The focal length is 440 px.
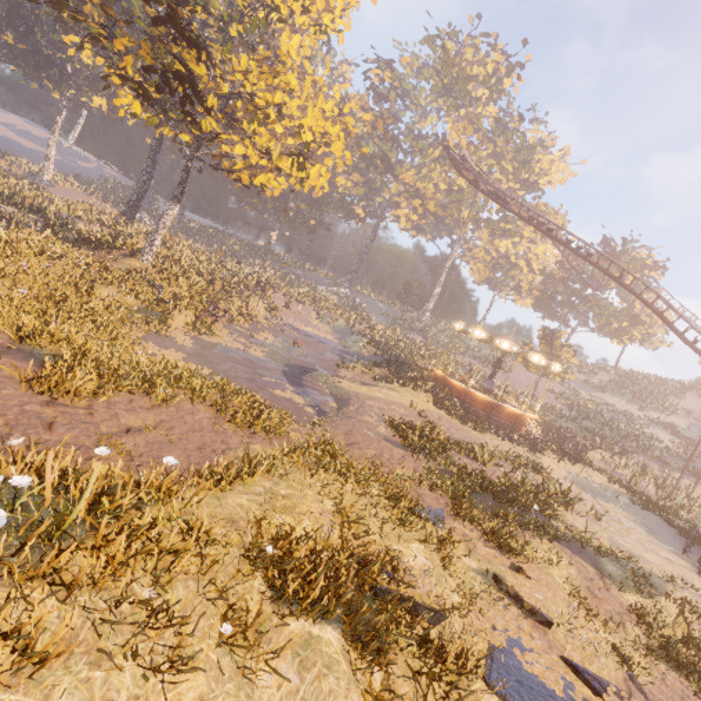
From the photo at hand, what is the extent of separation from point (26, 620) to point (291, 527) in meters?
3.22

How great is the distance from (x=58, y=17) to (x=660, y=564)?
45.3 m

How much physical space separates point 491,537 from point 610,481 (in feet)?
63.7

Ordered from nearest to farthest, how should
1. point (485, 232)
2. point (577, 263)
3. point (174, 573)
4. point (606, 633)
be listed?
1. point (174, 573)
2. point (606, 633)
3. point (577, 263)
4. point (485, 232)

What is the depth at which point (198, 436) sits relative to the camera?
30.7 ft

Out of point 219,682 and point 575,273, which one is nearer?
point 219,682

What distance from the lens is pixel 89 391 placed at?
8588mm

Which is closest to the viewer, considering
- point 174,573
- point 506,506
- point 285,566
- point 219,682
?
point 219,682

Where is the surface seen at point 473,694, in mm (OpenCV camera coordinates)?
(1505, 4171, 5351)

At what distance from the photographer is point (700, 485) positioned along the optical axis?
33464 mm

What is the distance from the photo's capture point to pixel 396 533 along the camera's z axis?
27.5 ft

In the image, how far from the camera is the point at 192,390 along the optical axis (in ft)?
33.7

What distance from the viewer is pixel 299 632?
5187 millimetres

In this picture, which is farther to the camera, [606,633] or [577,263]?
[577,263]

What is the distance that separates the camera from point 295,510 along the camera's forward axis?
7.08 m

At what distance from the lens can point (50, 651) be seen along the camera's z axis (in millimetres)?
3816

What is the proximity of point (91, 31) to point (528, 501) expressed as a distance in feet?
79.2

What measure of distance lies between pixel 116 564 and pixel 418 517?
20.8ft

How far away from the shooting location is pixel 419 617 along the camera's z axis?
6.09 m

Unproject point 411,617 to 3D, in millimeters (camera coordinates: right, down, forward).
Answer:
(885, 3808, 6325)

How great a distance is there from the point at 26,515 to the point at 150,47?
2065 centimetres

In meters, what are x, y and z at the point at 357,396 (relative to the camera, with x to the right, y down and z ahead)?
(0.35, 1.97, 19.15)

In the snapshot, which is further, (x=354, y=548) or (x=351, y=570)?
(x=354, y=548)
